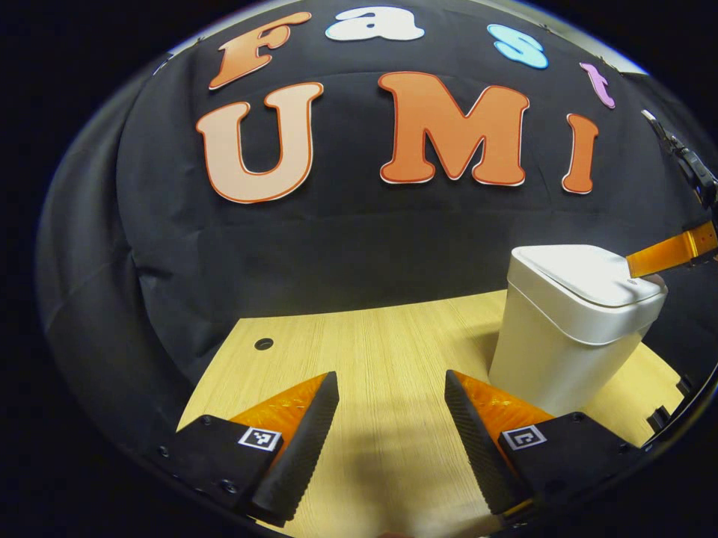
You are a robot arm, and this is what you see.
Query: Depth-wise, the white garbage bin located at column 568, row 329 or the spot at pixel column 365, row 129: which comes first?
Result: The white garbage bin located at column 568, row 329.
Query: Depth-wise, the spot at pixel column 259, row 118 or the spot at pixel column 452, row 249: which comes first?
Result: The spot at pixel column 259, row 118.
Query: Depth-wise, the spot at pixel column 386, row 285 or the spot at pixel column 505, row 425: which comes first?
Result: The spot at pixel column 505, row 425.
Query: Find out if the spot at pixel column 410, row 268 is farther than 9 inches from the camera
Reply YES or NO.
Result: YES.
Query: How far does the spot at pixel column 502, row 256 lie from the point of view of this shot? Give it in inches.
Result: 21.9 inches.
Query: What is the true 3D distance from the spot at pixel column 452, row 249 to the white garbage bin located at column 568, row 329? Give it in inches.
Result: 15.7 inches.
